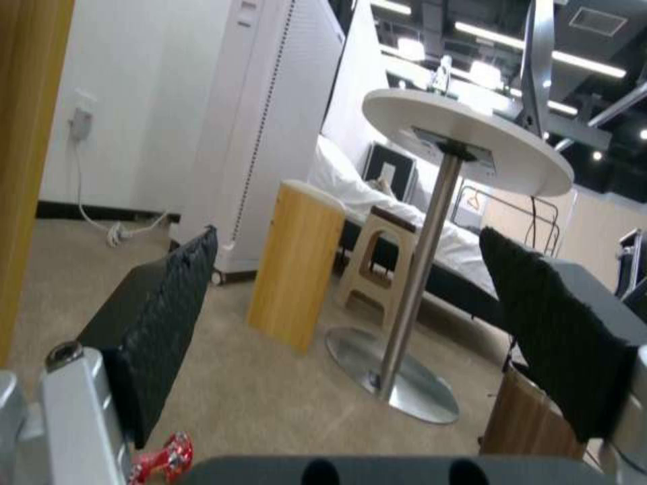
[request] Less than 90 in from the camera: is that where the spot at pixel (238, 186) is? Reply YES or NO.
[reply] YES
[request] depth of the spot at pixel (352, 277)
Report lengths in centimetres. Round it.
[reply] about 196 cm
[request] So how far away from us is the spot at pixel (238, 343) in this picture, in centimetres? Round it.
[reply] about 106 cm
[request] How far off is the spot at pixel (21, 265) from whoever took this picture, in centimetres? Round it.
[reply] about 58 cm
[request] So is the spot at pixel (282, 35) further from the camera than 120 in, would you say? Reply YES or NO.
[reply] NO
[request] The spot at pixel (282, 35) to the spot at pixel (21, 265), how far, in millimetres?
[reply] about 1030 mm
